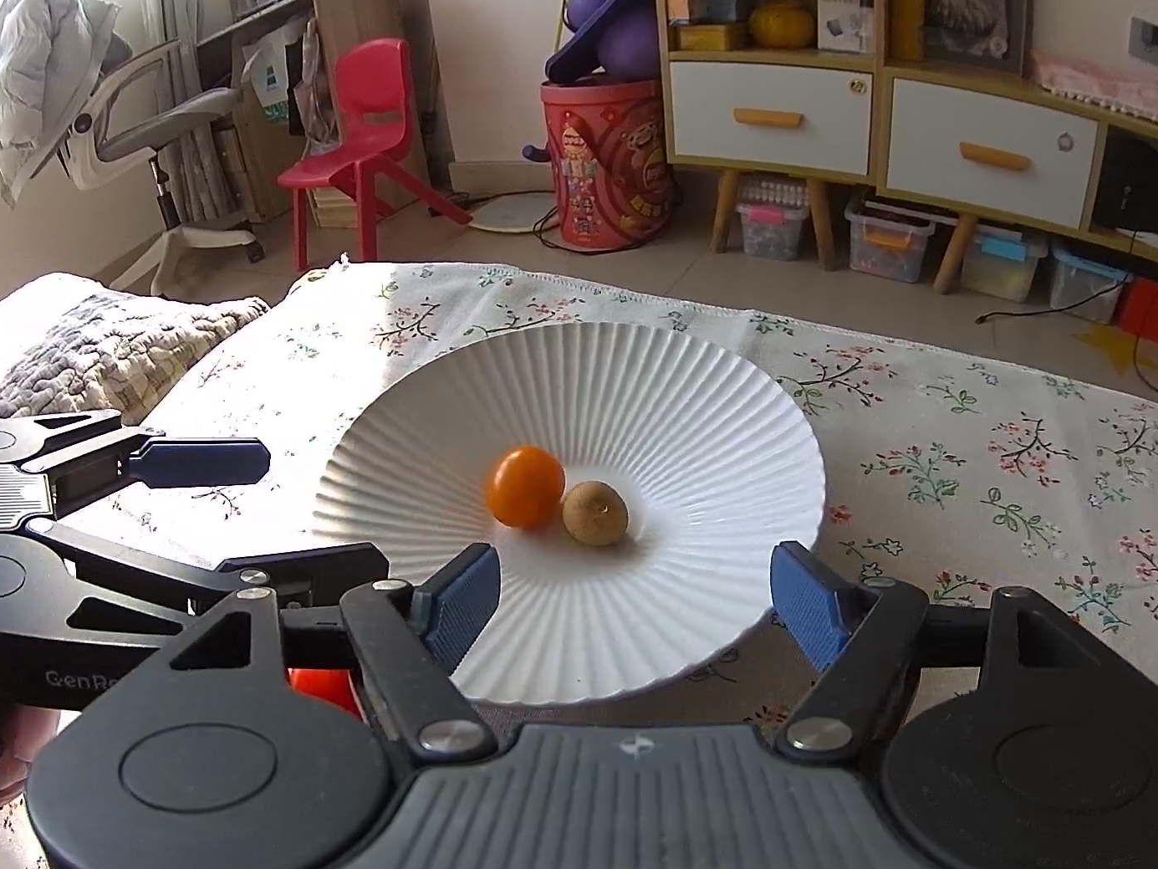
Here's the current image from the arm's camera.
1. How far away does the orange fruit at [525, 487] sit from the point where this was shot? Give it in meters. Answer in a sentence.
From where the picture was taken, the orange fruit at [525, 487] is about 0.249 meters away.
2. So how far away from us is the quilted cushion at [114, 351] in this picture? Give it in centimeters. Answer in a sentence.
The z-distance from the camera to the quilted cushion at [114, 351] is 34.4 centimeters.
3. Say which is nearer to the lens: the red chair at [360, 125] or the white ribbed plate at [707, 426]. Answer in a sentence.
Comparing how far the red chair at [360, 125] and the white ribbed plate at [707, 426] are from the camera, the nearer is the white ribbed plate.
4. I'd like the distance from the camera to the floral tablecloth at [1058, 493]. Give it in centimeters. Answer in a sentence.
From the viewpoint of this photo, the floral tablecloth at [1058, 493] is 25.8 centimeters away.
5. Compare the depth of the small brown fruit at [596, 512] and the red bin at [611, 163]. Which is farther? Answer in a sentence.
Between the small brown fruit at [596, 512] and the red bin at [611, 163], the more distant from the lens is the red bin.
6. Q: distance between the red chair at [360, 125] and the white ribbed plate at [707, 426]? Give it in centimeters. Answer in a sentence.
The segment joining the red chair at [360, 125] and the white ribbed plate at [707, 426] has a length of 138.8 centimeters.
